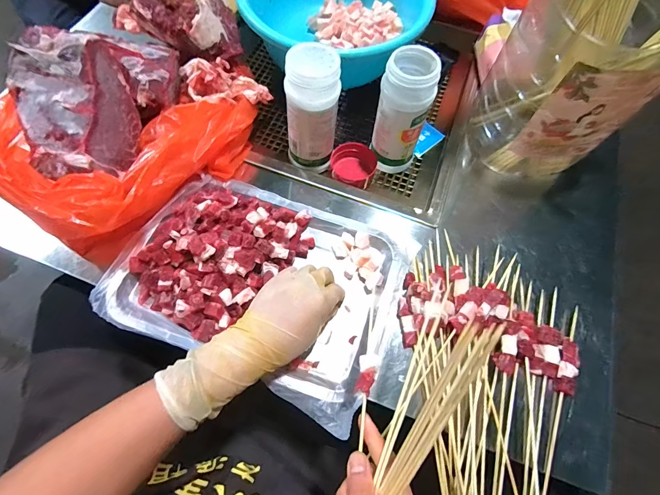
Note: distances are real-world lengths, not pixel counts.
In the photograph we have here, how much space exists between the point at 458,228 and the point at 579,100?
180mm

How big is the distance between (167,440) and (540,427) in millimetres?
361

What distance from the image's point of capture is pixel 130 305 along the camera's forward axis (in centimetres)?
37.3

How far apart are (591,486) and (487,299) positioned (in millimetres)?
216

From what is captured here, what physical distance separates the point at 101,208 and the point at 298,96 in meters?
0.23

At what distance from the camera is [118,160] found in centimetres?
39.2

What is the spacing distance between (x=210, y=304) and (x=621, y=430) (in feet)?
3.60

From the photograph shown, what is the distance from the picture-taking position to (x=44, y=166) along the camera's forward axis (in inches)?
16.20

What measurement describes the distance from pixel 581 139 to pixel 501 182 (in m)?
0.10

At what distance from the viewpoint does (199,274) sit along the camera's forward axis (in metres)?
0.36

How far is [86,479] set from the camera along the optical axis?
235mm

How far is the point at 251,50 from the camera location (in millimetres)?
599

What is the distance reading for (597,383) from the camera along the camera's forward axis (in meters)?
0.37

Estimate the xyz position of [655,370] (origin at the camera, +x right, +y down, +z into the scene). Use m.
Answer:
(0.987, 0.375, 1.017)

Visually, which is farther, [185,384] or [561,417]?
[561,417]

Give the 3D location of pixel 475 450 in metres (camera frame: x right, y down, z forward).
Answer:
(0.144, 0.200, 0.331)

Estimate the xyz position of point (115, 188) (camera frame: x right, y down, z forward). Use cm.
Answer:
(-22.7, -6.3, 35.5)

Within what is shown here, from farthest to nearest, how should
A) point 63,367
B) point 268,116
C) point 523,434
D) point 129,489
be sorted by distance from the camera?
point 268,116
point 63,367
point 523,434
point 129,489

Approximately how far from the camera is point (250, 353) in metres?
0.29

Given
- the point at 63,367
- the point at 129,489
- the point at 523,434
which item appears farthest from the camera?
the point at 63,367

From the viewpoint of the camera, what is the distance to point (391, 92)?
38.7 centimetres

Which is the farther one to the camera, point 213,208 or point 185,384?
point 213,208
